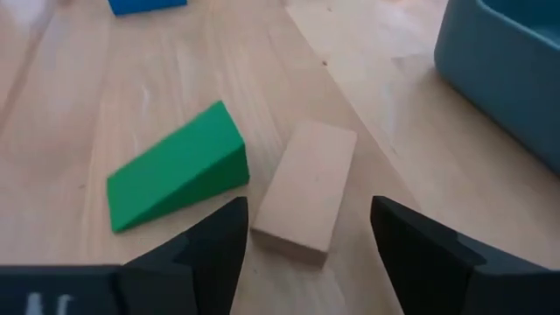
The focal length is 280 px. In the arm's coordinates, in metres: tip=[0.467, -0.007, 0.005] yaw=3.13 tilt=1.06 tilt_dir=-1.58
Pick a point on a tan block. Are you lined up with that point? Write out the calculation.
Tan block: at (305, 190)
Where the gripper would land if lowered vertically: (308, 206)
Gap right in the image ≈ -0.001 m
Gap up in the image ≈ 0.005 m
Image right, in the arm's axes = (cos(yaw), sin(yaw)) = (cos(3.13), sin(3.13)) = (-1.000, 0.012)
Image up, in the arm's axes = (-sin(yaw), cos(yaw)) = (-0.012, -1.000)
Move = gap right · image right + gap up · image up = -0.001 · (-1.000, 0.012) + 0.005 · (-0.012, -1.000) = (0.001, -0.005) m
Target = tip + move = (0.467, -0.007) + (0.001, -0.005) = (0.468, -0.012) m
Distance to move = √(0.001² + (-0.005)²) = 0.005 m
Lined up (within 0.02 m)? 0.005 < 0.02, so yes
